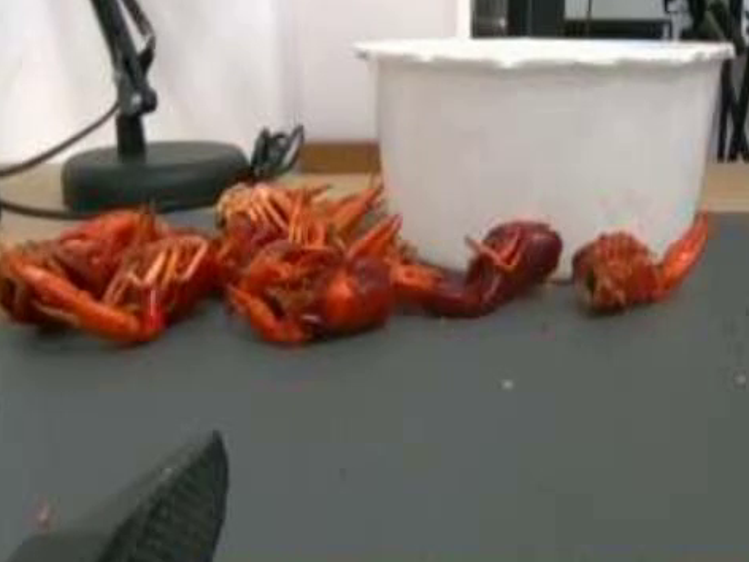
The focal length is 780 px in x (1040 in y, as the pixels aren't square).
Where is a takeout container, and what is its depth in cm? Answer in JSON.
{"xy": [583, 137], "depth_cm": 37.4}
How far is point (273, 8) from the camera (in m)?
0.73
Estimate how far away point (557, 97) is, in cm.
36.7
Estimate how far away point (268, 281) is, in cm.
33.4
